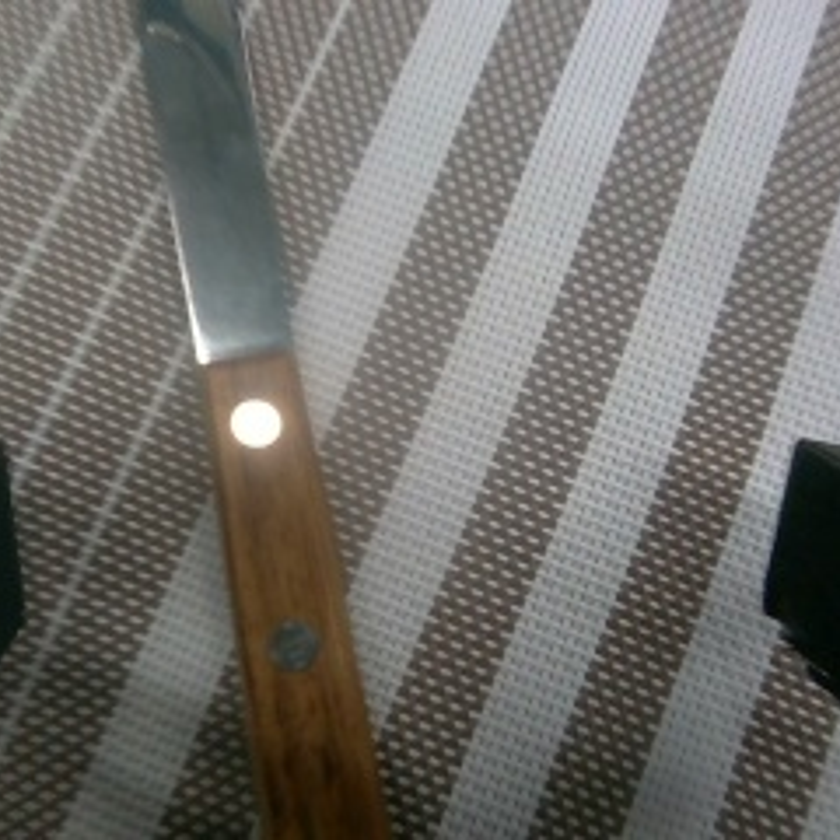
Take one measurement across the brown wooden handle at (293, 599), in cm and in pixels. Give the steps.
Physical span ≈ 1.2 cm
Opposite edges: (235, 610), (346, 591)
Span in pixels = √((346 - 235)² + (610 - 591)²) = 113 px
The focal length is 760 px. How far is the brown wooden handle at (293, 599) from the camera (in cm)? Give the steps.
Depth = focal length · physical span / span in pixels = 760 · 1.2 / 113 = 8.1 cm
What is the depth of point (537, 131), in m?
0.113
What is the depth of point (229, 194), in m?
0.097
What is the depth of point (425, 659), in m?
0.102
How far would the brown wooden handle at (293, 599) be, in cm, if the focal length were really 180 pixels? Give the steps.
Depth = focal length · physical span / span in pixels = 180 · 1.2 / 113 = 1.9 cm
